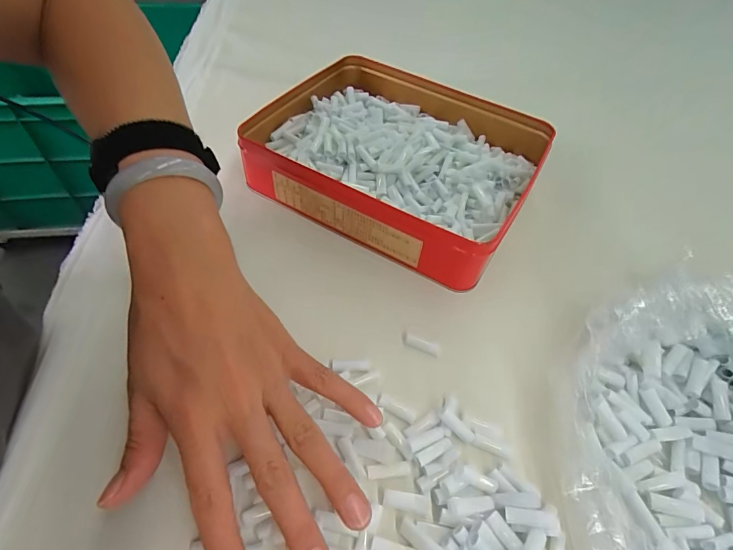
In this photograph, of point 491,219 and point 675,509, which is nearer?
point 675,509

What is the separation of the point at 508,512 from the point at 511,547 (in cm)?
1.6

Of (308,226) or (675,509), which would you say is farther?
(308,226)

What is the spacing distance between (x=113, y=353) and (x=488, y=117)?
396mm

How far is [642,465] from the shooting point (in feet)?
0.799

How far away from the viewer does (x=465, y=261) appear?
0.967 ft

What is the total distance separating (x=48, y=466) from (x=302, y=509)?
0.163 meters

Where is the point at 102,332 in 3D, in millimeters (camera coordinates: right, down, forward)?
(-189, 41, 281)

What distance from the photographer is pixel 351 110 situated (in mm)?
407

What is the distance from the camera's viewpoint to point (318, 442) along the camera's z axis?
7.98 inches

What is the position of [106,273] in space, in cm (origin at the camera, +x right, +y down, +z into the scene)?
(-20.1, -0.1, 30.6)

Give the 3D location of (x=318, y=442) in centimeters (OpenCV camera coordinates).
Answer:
(-2.5, 8.6, 20.3)

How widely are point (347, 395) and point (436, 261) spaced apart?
5.27 inches

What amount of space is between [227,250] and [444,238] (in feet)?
0.493

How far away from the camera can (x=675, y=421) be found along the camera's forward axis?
0.261m

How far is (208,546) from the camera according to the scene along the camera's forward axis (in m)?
0.182

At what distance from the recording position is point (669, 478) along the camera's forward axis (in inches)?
9.31

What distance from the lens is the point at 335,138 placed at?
1.250 ft

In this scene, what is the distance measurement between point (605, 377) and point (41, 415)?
367 mm

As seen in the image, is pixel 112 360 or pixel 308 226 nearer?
pixel 112 360

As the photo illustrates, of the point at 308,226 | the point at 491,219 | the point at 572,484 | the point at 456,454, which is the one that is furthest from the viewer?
the point at 308,226

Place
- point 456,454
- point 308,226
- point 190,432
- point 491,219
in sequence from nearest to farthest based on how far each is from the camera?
point 190,432, point 456,454, point 491,219, point 308,226

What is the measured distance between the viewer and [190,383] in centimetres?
19.6
